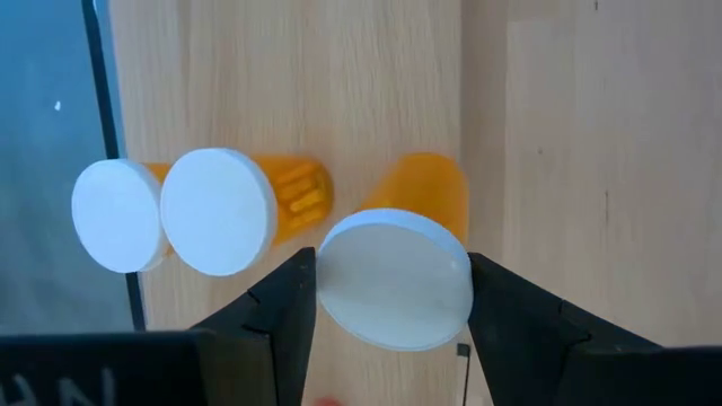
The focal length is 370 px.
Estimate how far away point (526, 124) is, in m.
0.28
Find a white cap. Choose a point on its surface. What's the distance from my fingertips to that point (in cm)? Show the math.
Where the fingertips would meet: at (397, 270), depth ≈ 11.0 cm
White cap: at (219, 210), depth ≈ 12.8 cm
Forward = object depth - fingertip depth = 12.8 - 11.0 = 1.8 cm
Right of the fingertips ≈ -6.1 cm
Down from the fingertips ≈ -1.8 cm
Total distance = √(forward² + right² + down²) = √(1.8² + (-6.1)² + (-1.8)²) = 6.6 cm
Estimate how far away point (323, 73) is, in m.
0.18
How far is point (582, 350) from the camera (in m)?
0.06
